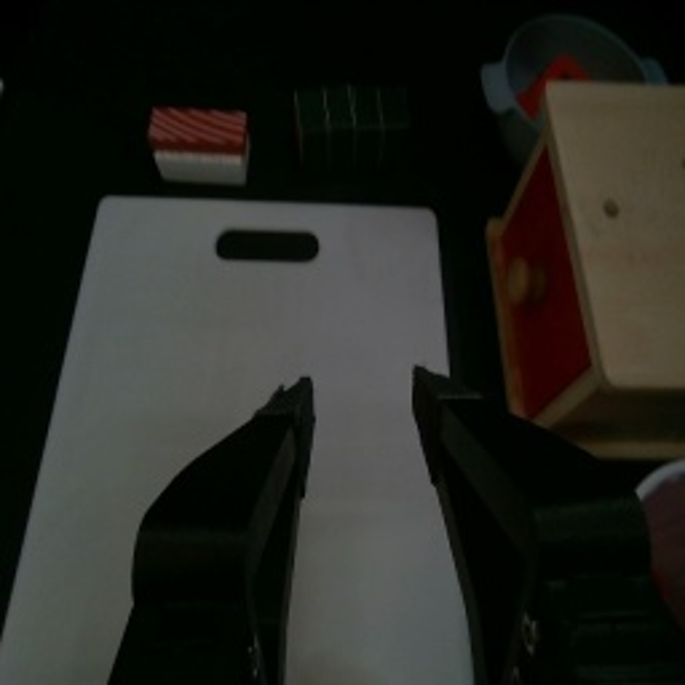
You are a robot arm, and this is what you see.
Q: Tell me how far into the scene pixel 169,188 sits, measured from the camera. [centimeters]
A: 31.4
Q: Camera distance of pixel 442,303 in centimeters?
A: 28.6
Q: Please report the distance between the lens and pixel 400,392. [centimeters]
A: 26.4
Q: Given 17 cm, is pixel 255,177 nearer the camera than that?
A: No.
